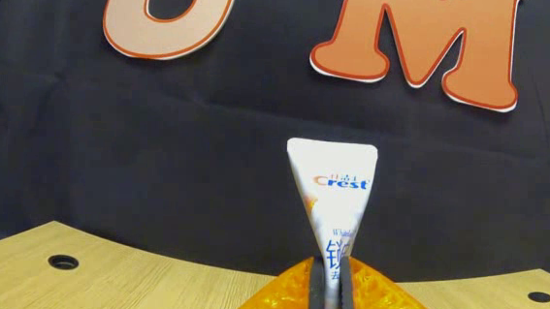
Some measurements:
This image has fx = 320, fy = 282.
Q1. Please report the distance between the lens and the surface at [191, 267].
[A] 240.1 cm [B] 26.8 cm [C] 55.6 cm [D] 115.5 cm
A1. C

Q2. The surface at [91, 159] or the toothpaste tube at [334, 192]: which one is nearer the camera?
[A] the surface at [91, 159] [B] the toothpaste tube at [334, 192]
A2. B

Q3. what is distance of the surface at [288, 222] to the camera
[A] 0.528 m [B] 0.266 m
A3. A

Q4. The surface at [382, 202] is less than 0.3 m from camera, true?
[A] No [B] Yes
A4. A

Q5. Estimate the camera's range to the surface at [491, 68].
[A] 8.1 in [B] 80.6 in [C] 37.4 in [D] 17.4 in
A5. D

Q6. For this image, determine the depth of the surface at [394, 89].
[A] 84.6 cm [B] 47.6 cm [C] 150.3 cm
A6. B

